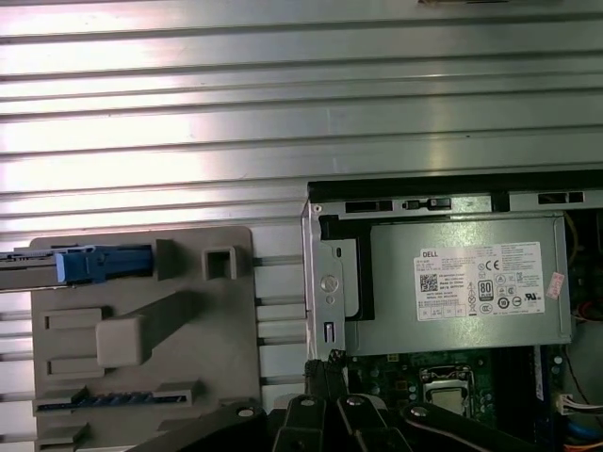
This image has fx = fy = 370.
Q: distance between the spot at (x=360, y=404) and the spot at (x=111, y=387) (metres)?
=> around 0.334 metres
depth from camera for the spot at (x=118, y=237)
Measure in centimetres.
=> around 36.5 centimetres
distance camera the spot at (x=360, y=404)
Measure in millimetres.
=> around 112 millimetres
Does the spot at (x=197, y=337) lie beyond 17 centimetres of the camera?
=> yes
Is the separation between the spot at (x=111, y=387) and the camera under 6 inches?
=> no
